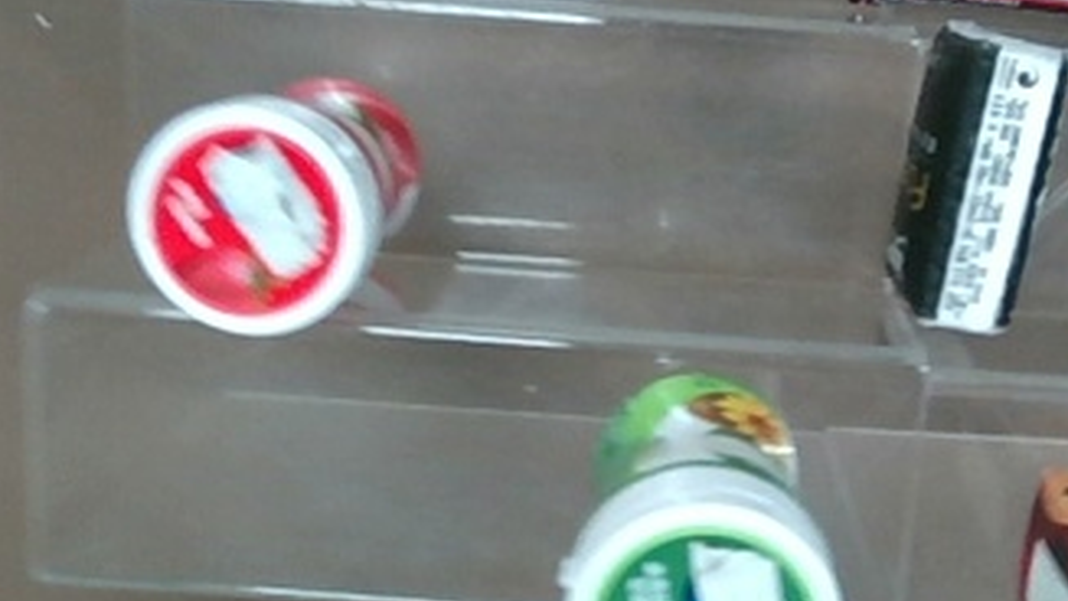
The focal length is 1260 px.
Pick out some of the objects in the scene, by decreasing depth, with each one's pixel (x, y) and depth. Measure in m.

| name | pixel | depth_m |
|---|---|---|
| small black box | [981, 138] | 0.320 |
| red and white bottle | [249, 213] | 0.292 |

